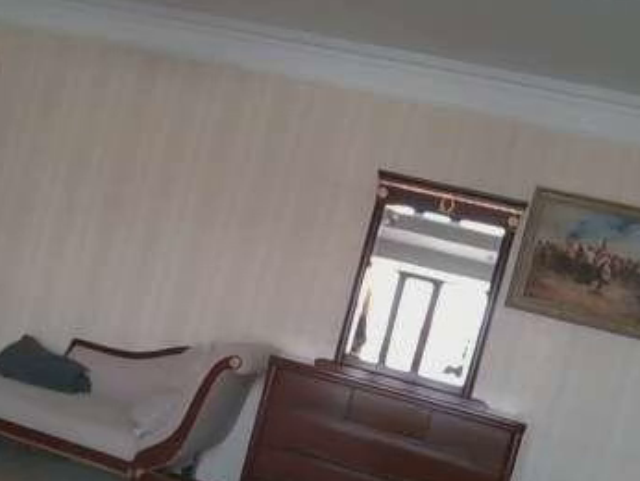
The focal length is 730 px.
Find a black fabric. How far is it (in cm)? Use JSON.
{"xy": [28, 363], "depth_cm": 363.6}
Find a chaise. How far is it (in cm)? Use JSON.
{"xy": [160, 406], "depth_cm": 322.0}
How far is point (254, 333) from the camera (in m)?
3.789
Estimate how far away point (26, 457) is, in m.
3.640
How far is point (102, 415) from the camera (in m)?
3.377
